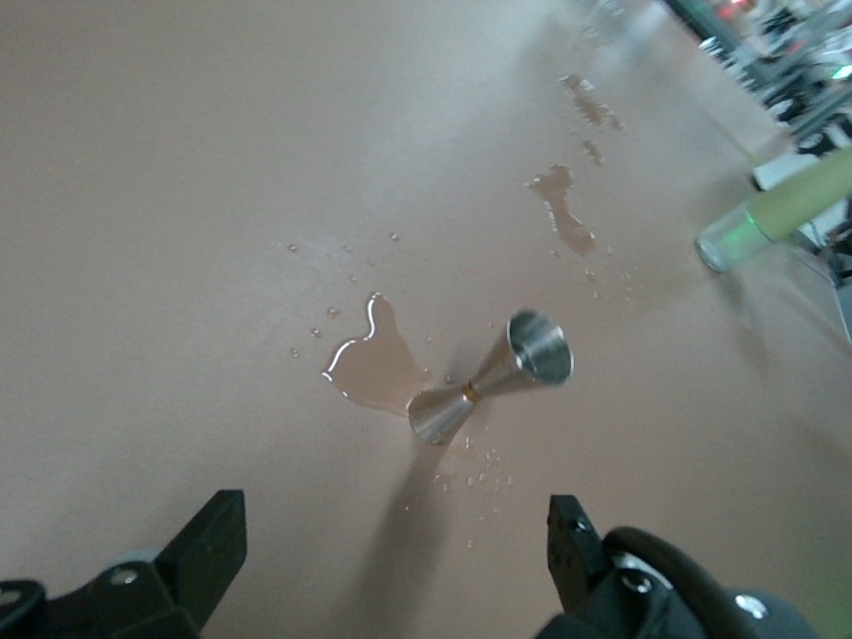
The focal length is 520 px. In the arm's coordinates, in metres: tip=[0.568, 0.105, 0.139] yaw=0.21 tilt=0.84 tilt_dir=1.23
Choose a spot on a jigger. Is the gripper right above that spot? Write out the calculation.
Jigger: pixel (495, 377)
Going straight down, the gripper lands at: (272, 583)
Gap right in the picture: about 0.097 m
Gap up in the picture: about 0.108 m
Picture right, in the arm's axes = (cos(yaw), sin(yaw)) = (cos(0.21), sin(0.21)) = (0.978, 0.208)
Picture up, in the arm's axes = (-sin(yaw), cos(yaw)) = (-0.208, 0.978)
Move = gap right * picture right + gap up * picture up = 0.097 * (0.978, 0.208) + 0.108 * (-0.208, 0.978) = (0.072, 0.126) m
Goal = tip + move = (0.568, 0.105) + (0.072, 0.126) = (0.640, 0.231) m
Length of the move = sqrt(0.072^2 + 0.126^2) = 0.145 m
Lined up (within 0.02 m)? 0.145 >= 0.02, so no
